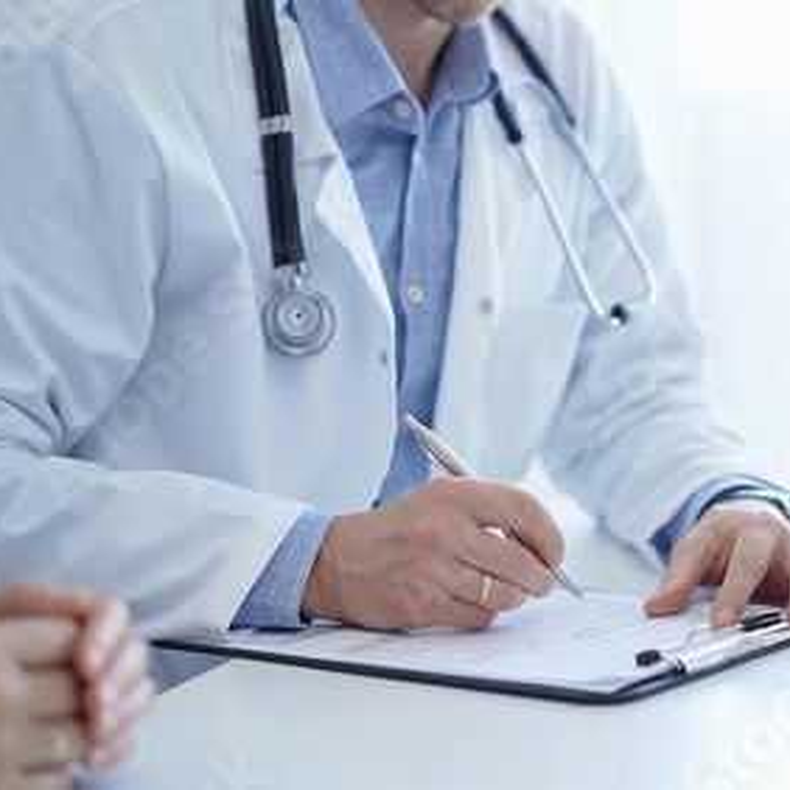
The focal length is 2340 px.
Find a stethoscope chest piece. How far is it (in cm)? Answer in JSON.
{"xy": [298, 320], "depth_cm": 128.6}
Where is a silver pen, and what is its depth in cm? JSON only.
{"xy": [463, 469], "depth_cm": 117.7}
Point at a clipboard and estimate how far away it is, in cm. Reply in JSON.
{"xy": [533, 648], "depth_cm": 109.3}
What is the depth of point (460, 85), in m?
1.45
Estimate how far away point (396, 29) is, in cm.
144.5
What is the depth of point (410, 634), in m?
1.13
